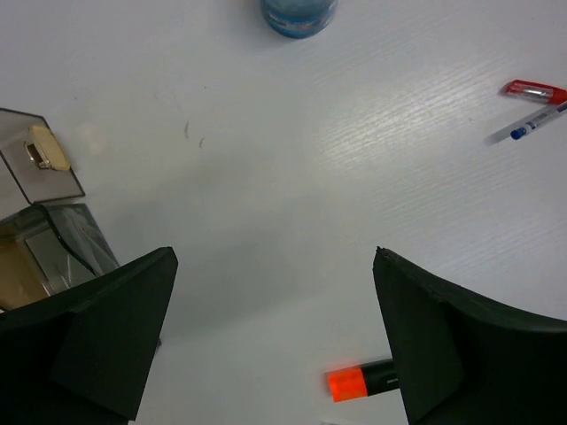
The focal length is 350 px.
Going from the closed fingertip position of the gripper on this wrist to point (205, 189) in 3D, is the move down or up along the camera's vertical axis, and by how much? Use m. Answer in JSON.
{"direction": "up", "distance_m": 0.039}

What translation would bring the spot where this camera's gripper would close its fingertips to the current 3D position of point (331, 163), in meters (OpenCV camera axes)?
(0.046, -0.062, 0.152)

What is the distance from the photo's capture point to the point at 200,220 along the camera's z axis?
0.311 m

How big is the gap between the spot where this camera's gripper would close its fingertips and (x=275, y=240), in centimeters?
16.3

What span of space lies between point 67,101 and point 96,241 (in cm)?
12.4

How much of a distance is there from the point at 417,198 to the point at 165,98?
0.235 metres

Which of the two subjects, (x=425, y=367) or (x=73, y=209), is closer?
(x=425, y=367)

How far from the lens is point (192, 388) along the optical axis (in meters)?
0.336

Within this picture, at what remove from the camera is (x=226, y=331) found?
32.6 centimetres

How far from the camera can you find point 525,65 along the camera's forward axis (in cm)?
28.5

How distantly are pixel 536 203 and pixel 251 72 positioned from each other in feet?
0.893

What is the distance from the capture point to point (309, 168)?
0.991 feet

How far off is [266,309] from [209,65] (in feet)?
0.724

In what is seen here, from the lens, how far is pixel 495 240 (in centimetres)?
30.7

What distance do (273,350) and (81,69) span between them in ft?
0.994

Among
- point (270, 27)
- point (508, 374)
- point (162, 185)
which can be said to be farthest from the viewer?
point (162, 185)

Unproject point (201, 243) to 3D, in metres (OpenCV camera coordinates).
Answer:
(-0.077, 0.027, 0.314)

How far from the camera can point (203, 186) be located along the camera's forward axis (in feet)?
1.007

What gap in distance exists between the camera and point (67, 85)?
0.974 feet

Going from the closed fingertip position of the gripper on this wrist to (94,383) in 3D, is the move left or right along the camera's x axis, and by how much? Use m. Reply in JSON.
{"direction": "left", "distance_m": 0.043}

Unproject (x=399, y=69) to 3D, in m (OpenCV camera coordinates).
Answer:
(0.094, -0.120, 0.288)

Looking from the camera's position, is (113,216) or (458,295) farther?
(113,216)

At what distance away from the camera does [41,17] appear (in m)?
0.290

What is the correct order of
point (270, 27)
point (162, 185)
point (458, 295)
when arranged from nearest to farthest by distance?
point (458, 295)
point (270, 27)
point (162, 185)

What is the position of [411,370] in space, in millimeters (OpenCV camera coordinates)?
(38, 48, 106)

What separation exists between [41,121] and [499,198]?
40.1 centimetres

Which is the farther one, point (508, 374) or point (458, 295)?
point (458, 295)
